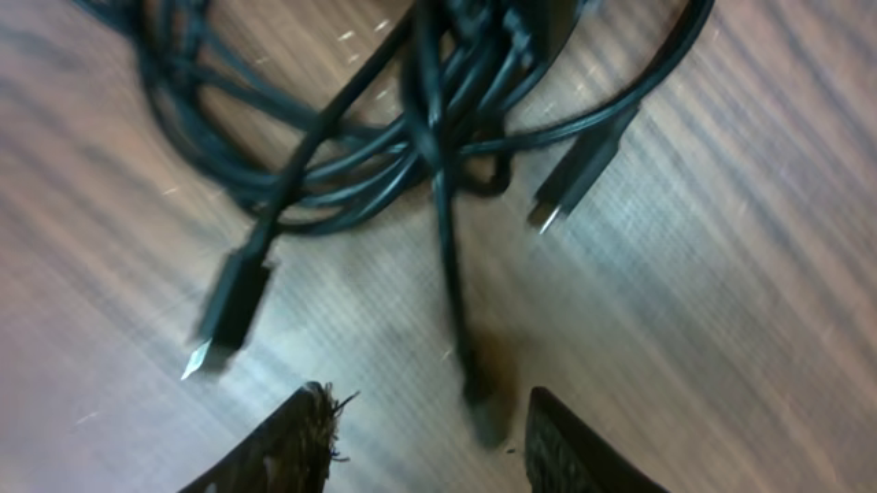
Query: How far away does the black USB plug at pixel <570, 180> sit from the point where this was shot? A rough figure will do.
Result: 12 cm
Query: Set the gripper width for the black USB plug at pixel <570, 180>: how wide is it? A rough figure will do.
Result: 1 cm
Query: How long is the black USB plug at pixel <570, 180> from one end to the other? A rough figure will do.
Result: 4 cm
